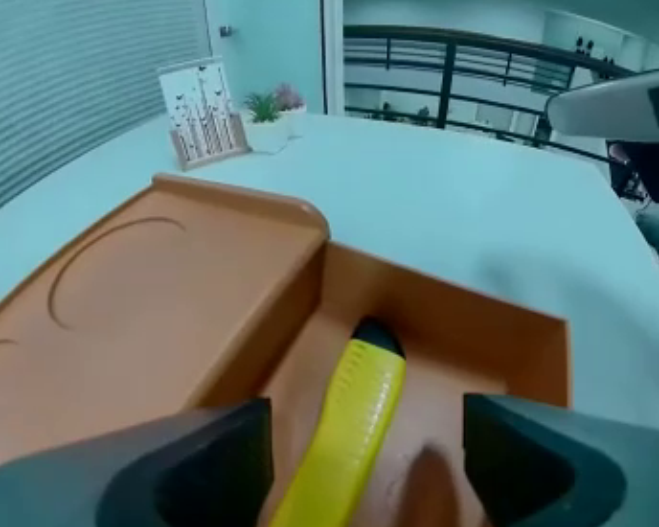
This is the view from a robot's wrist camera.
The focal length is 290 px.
* **pixel x=384, y=445 range from camera (mm):** 120
* **pixel x=592, y=207 range from camera (mm):** 261
* **pixel x=372, y=322–pixel x=341, y=491 distance (mm):** 86
* **depth to pixel x=372, y=322 (mm):** 158
* **estimated 3D distance, pixel x=560, y=380 to pixel x=592, y=207 (mm):** 304
* **range delta pixel x=274, y=158 minus pixel x=341, y=491 (mm):** 286
